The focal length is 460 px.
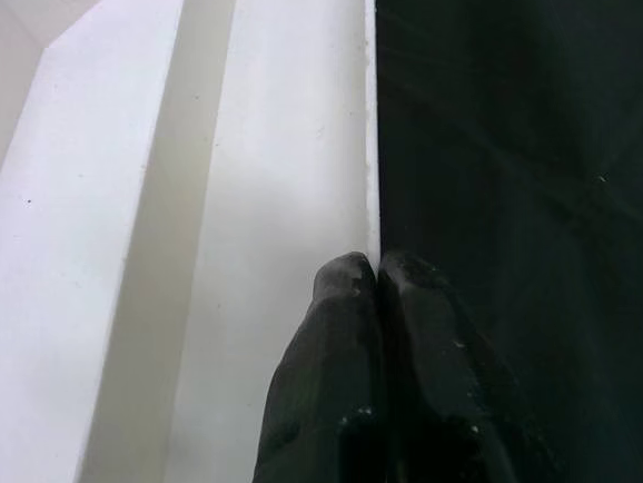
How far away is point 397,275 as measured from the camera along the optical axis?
80 millimetres

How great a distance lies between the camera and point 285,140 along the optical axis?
0.551ft

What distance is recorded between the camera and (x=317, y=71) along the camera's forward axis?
0.157 meters

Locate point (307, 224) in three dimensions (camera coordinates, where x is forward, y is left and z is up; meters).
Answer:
(0.149, 0.005, 0.006)

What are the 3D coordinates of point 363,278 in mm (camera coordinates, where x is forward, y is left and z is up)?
(81, -7, -7)

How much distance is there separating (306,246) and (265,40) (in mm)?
104

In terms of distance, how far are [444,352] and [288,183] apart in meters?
0.110

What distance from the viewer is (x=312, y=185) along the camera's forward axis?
6.07 inches

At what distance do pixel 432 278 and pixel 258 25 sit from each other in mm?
172

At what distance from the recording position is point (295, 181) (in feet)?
0.523

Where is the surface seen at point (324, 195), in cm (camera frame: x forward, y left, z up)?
(15.0, -0.1, 1.5)

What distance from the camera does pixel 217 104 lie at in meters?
0.166

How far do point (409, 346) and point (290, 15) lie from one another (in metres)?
0.176

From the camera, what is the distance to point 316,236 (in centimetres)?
14.5

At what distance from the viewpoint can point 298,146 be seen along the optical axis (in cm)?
16.4

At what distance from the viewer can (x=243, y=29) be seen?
0.686ft
